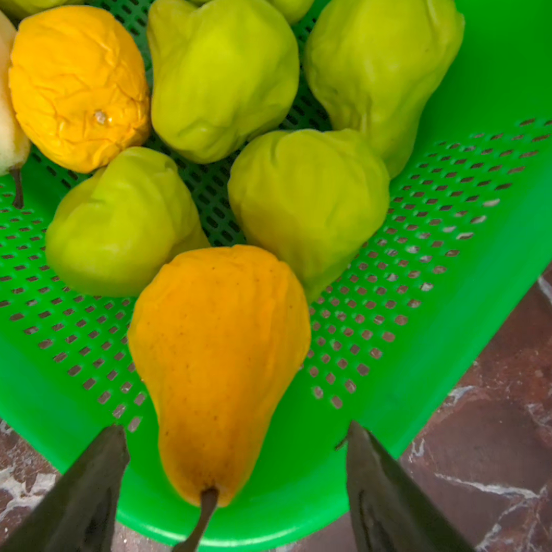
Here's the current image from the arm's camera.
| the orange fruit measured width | 0.058 m. |
